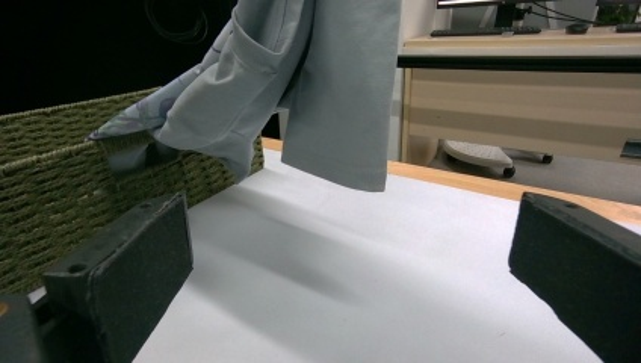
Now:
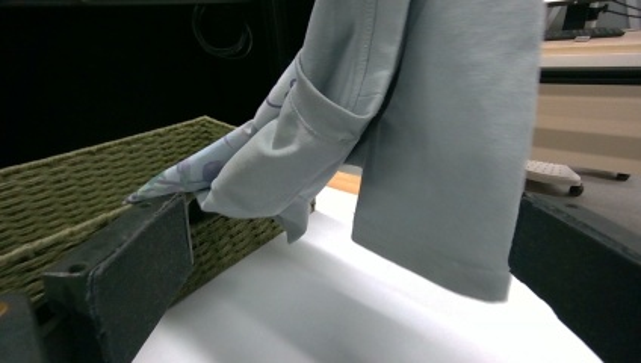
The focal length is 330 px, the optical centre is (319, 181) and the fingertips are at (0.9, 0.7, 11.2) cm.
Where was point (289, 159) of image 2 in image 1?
[227, 86]
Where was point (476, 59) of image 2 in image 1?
[358, 18]
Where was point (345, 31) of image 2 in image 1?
out of view
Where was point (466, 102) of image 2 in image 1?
[352, 48]
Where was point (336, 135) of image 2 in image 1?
[260, 68]
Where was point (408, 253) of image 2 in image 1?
[321, 165]
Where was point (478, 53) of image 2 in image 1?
[359, 14]
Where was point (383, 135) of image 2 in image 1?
[304, 81]
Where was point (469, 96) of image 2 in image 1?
[354, 44]
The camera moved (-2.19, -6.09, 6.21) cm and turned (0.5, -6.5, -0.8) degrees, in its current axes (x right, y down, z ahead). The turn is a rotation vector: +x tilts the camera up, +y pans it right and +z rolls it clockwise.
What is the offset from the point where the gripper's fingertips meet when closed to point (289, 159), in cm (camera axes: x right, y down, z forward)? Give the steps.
Match in image 1: (227, 86)
Lens distortion: small
Without the rotation = (227, 86) rotated by (-0.5, 6.5, 0.8) degrees = (268, 90)
Disparity in y = 90 - 159 = -69 px
Pixels from centre = 90 - 181 = -91 px
Depth = (focal length × move down - pixels from centre × move ahead) / disparity = (330 × (-6.09) - (-91) × 6.21) / (-69) = (-2009.7 - (-565.11)) / (-69) = -1444.59 / (-69) = 20.9 cm
Right of the camera = (x - centre x) × depth / focal length = (289 - 319) × 20.9 / 330 = -1.9 cm
Down from the camera = (y - centre y) × depth / focal length = (159 - 181) × 20.9 / 330 = -1.4 cm
Offset = (right, down, depth) - fingertips = (-1.9, -1.4, 20.9) - (0.9, 0.7, 11.2) = (-2.8, -2.1, 9.7) cm
Between the fingers? no
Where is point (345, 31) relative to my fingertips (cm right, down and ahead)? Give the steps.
Match in image 1: out of view, so can't triangulate
Depth ≈ 18.9 cm
Right of the camera = (x - centre x) × depth / focal length = (345 - 319) × 18.9 / 330 = 1.5 cm
Down from the camera = (y - centre y) × depth / focal length = (31 - 181) × 18.9 / 330 = -8.6 cm
Offset = (right, down, depth) - fingertips = (1.5, -8.6, 18.9) - (0.9, 0.7, 11.2) = (0.6, -9.3, 7.7) cm
Between the fingers? no
